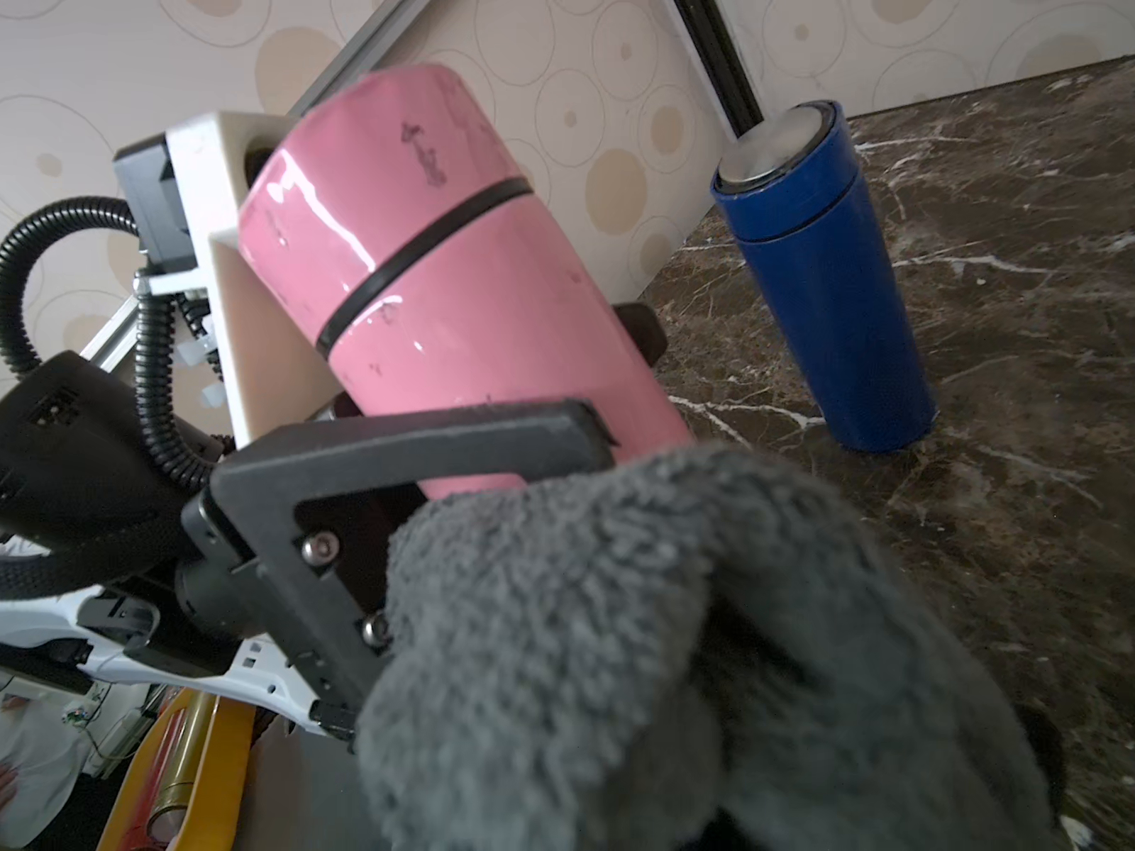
I want to know how far the pink thermos @ (447,281) is from the camera. Use metres. Leave out the unit. 0.090
length the blue thermos @ (823,295) please
Use metres. Leave out the unit. 0.224
What's the z-distance of the blue thermos @ (823,295) from the camera? Use metres. Leave out the unit. 0.265
